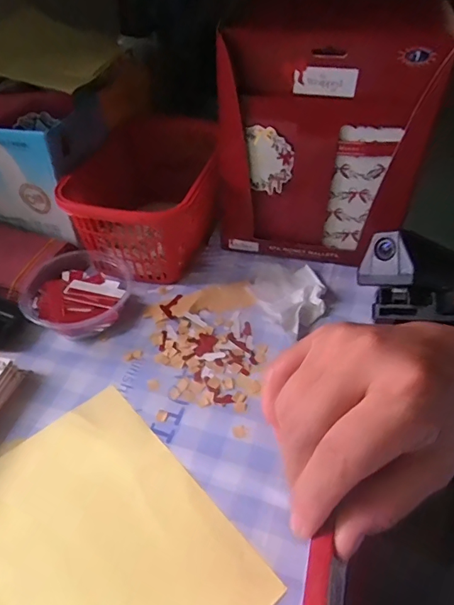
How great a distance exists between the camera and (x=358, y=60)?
394 mm

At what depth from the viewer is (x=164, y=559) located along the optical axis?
0.322 m

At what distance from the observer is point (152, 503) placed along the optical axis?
34.8cm

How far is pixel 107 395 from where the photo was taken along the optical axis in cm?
41.5

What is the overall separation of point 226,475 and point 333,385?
204 mm

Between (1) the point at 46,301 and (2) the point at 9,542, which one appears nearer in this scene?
(2) the point at 9,542

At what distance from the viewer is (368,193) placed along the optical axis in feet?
1.552

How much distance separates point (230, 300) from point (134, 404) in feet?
0.514

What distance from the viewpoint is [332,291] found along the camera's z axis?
1.687ft

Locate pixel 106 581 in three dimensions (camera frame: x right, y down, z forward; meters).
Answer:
(-0.083, 0.192, 0.310)

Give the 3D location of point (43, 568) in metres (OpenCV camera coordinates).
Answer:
(-0.128, 0.185, 0.311)

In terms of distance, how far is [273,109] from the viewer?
43.8 centimetres

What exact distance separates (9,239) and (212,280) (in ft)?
0.834

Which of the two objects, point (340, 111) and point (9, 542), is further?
point (340, 111)

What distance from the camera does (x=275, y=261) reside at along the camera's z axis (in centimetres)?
54.3

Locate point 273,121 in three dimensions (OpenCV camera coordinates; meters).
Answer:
(0.045, -0.177, 0.444)

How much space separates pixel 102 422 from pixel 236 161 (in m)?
0.293

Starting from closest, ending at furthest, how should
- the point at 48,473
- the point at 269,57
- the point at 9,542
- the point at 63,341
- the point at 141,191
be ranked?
1. the point at 9,542
2. the point at 48,473
3. the point at 269,57
4. the point at 63,341
5. the point at 141,191

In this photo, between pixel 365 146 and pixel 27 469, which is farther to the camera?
pixel 365 146

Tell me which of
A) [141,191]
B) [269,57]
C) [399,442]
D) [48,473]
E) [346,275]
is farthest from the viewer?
[141,191]

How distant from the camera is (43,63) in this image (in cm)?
50.3

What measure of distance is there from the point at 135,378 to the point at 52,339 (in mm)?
105

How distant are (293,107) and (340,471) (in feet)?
1.177
